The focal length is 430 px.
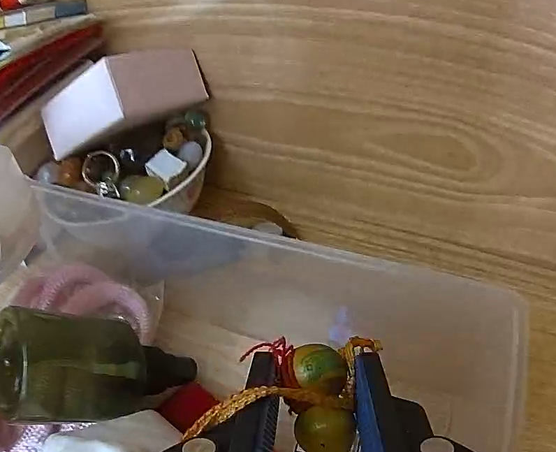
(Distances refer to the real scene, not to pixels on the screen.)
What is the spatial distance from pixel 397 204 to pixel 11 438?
24.3cm

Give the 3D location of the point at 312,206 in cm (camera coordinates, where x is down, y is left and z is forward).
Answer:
(-1.3, -2.2, 28.1)

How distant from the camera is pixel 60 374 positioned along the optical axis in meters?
0.125

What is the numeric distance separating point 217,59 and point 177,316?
0.488 feet

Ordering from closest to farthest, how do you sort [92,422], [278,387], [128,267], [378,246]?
[278,387]
[92,422]
[128,267]
[378,246]

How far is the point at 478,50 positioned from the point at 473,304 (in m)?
0.121

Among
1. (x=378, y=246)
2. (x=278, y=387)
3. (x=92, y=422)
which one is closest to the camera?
(x=278, y=387)

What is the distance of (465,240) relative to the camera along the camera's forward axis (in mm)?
247

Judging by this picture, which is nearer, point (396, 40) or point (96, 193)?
point (396, 40)

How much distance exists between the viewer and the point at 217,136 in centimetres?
27.7

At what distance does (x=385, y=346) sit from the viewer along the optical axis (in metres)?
0.175

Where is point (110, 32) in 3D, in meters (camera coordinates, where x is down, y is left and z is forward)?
(-0.132, 0.114, 0.257)

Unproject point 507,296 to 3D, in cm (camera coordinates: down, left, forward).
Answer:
(2.3, -7.9, 13.2)

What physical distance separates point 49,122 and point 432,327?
229 mm

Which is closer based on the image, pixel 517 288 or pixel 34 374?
pixel 34 374

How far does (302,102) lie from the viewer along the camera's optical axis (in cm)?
23.8

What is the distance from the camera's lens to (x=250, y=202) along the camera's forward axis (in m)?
0.278

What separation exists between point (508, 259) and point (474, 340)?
0.113 m

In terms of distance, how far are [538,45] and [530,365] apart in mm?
159

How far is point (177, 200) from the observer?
9.04 inches

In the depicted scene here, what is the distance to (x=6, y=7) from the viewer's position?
242 millimetres

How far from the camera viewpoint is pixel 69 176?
0.749 ft

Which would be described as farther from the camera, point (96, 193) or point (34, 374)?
point (96, 193)
